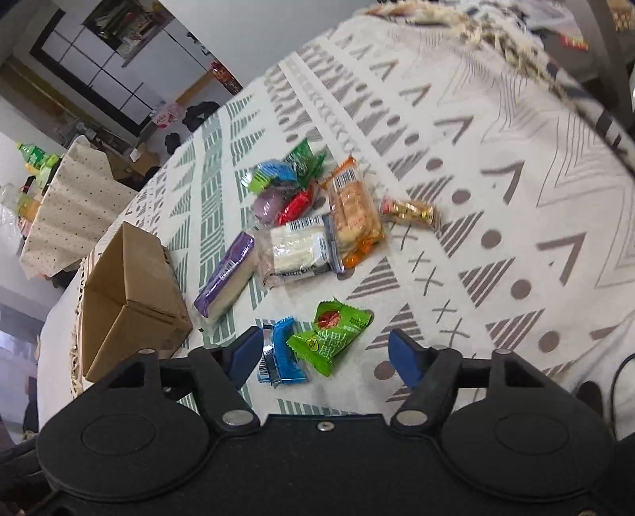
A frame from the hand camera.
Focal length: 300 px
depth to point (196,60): 79 in
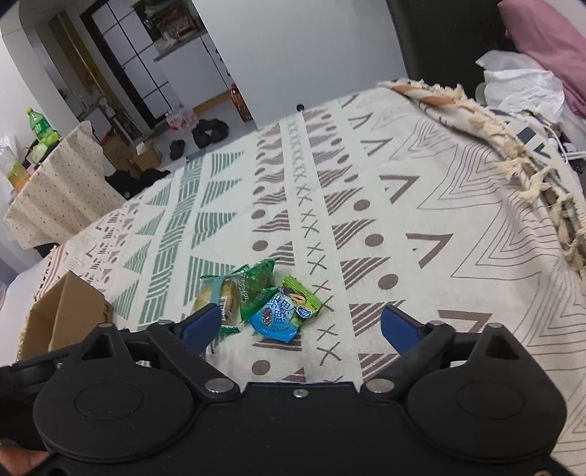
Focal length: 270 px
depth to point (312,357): 8 in
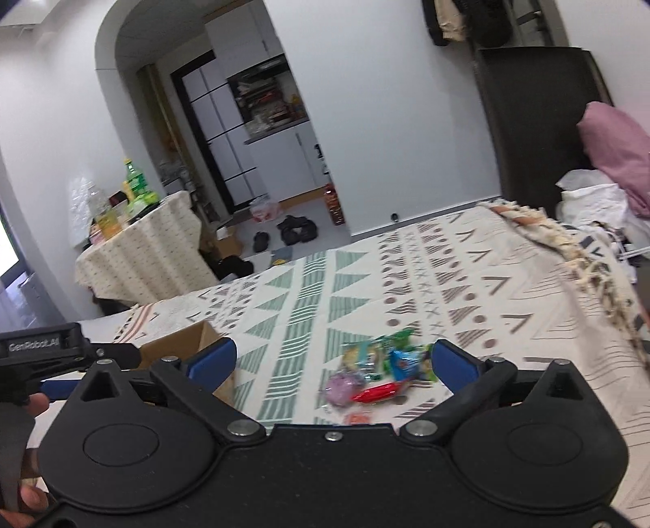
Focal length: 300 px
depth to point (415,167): 60 in
